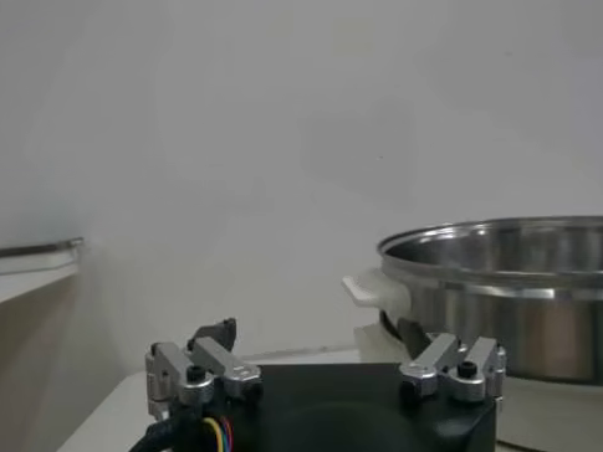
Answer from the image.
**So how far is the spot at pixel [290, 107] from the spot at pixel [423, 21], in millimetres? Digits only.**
247

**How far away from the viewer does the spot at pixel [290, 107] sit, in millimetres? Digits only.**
670

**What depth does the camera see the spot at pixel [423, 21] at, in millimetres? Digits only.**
651

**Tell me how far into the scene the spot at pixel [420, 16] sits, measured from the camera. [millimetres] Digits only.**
650

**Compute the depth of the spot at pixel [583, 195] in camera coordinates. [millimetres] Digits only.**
682

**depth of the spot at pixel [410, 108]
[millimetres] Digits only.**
668

